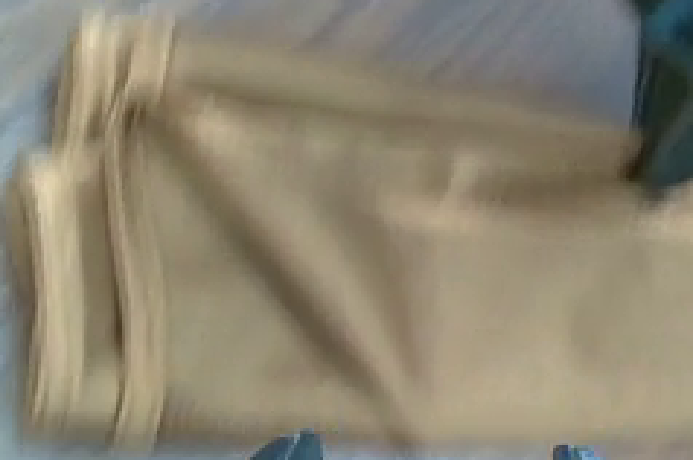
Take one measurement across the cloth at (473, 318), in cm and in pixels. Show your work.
Physical span ≈ 8.8 cm
Opposite edges: (452, 443), (510, 101)
Span in the image = √((510 - 452)² + (443 - 101)²) = 347 px
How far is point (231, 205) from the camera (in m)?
0.255
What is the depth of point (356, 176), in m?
0.275
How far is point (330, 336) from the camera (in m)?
0.260
